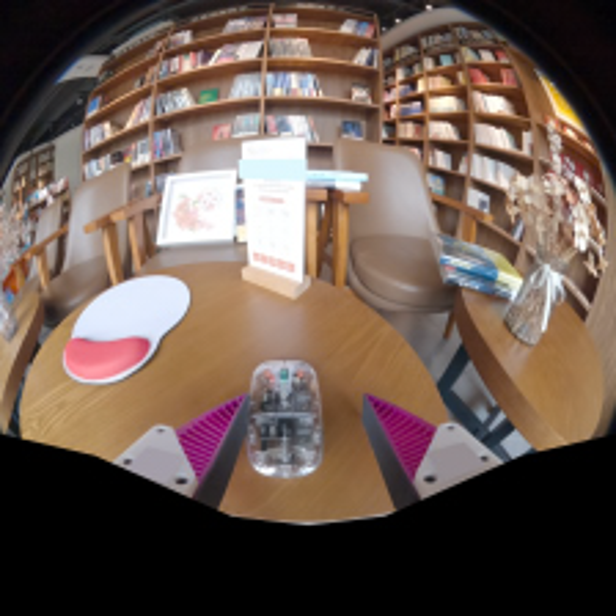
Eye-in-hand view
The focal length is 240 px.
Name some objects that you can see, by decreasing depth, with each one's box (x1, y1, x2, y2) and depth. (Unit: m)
- book: [426, 173, 446, 195]; 2.363 m
- book: [468, 187, 490, 212]; 1.677 m
- book: [341, 121, 366, 140]; 1.515 m
- book: [212, 124, 231, 140]; 1.480 m
- brown leather chair: [333, 138, 454, 314]; 0.914 m
- white picture frame: [157, 170, 236, 248]; 0.777 m
- book: [437, 234, 522, 289]; 0.416 m
- wooden sign holder: [242, 267, 311, 300]; 0.345 m
- white sign: [239, 138, 305, 280]; 0.276 m
- white mouse pad: [63, 275, 190, 385]; 0.267 m

